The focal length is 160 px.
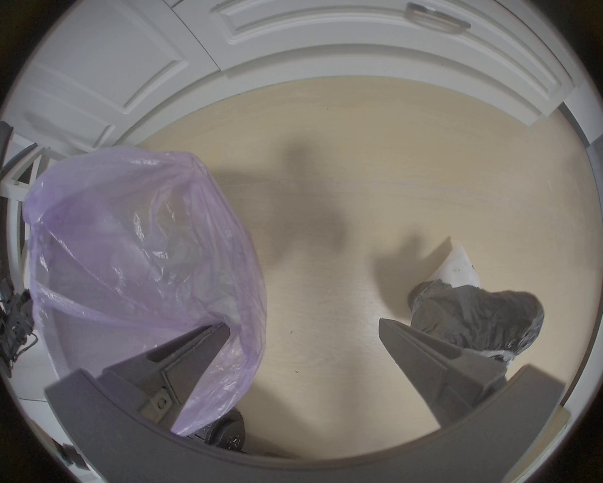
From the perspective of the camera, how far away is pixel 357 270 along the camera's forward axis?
215mm

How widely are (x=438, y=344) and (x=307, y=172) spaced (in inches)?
9.87

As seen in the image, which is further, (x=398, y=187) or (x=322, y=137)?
(x=322, y=137)

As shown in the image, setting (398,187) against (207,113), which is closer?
(398,187)

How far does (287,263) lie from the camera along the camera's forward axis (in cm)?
24.0

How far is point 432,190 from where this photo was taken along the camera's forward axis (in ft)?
0.645

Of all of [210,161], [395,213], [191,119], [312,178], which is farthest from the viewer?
[191,119]

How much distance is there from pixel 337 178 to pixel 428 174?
145 millimetres

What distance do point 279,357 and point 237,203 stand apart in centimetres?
26.6

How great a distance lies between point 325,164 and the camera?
237 millimetres

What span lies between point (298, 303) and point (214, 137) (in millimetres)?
380

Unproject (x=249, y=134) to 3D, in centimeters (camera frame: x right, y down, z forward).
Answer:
(-10.1, -21.1, 27.6)

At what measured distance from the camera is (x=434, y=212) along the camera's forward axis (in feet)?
0.638

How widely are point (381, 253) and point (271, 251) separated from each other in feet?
0.523

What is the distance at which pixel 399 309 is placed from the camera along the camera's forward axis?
0.644 ft

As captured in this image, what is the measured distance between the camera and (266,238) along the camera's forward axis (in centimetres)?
25.1

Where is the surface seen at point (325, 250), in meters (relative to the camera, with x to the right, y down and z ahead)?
(0.034, 0.012, 0.228)

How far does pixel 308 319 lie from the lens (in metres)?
0.225

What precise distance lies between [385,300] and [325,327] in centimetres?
9.2

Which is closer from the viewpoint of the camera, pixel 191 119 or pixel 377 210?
pixel 377 210

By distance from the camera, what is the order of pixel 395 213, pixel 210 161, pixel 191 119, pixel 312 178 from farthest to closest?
pixel 191 119, pixel 210 161, pixel 312 178, pixel 395 213

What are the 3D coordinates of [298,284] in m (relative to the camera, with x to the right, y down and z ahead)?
(-0.005, 0.061, 0.233)

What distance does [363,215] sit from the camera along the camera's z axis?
219 millimetres
